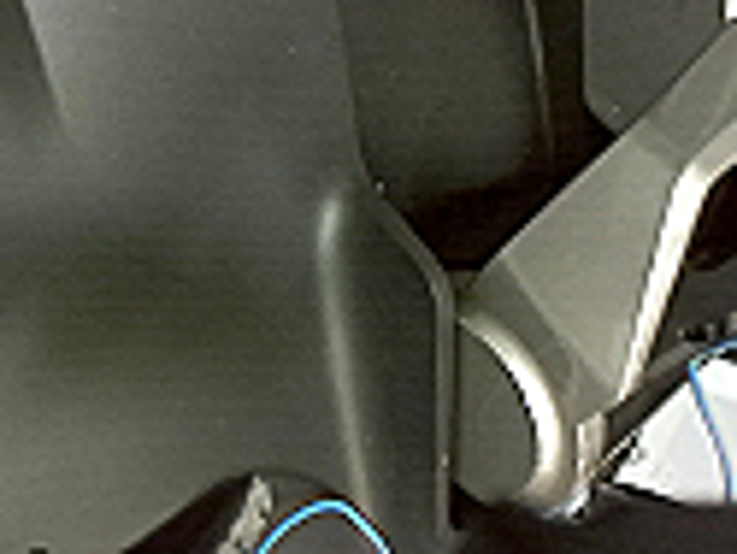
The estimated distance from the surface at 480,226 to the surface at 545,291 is 117 mm.
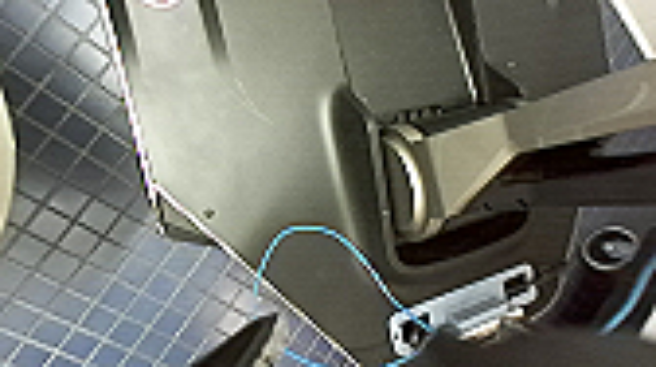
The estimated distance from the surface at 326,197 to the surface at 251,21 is 199 mm.
